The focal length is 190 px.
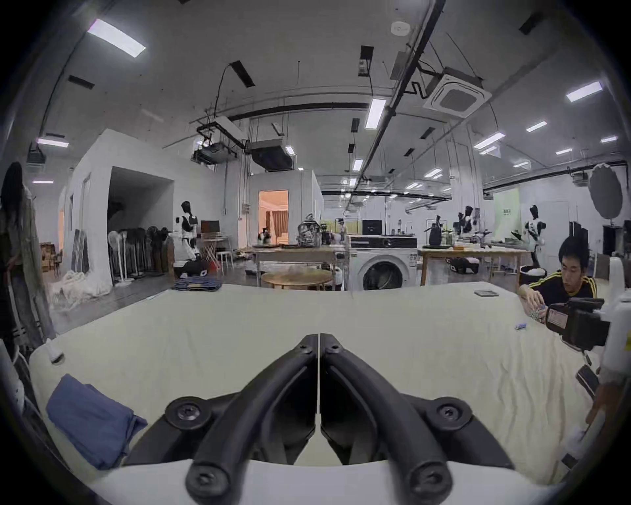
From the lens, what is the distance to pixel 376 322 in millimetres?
620

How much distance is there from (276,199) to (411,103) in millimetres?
5973

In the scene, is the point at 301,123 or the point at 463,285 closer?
the point at 463,285

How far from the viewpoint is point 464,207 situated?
16.534 ft

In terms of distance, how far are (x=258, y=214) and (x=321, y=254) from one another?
5483mm

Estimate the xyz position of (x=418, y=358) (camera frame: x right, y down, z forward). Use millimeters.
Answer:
(268, 276, 393)

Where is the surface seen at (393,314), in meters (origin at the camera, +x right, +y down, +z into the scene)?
(0.306, 0.243, 0.674)

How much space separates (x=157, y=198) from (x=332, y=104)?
504.7 cm

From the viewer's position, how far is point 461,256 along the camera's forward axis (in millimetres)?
1393

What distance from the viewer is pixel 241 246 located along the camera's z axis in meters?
6.031

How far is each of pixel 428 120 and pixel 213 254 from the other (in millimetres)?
8473

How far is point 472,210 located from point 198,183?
7.422 metres

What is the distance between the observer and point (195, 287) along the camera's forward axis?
2.803 ft

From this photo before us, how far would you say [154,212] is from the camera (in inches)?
151.18

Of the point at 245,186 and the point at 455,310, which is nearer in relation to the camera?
the point at 455,310

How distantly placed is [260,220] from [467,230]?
6438 mm

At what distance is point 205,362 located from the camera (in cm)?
36.3

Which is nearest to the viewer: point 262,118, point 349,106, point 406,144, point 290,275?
point 290,275

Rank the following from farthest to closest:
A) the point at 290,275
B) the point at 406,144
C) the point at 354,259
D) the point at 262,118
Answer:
the point at 406,144 → the point at 262,118 → the point at 290,275 → the point at 354,259

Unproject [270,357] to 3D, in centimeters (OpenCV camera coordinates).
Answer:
(-11.7, 26.9, 42.7)

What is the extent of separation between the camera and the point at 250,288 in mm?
1020

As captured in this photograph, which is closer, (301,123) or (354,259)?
(354,259)

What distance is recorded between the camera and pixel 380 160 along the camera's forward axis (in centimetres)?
812.0
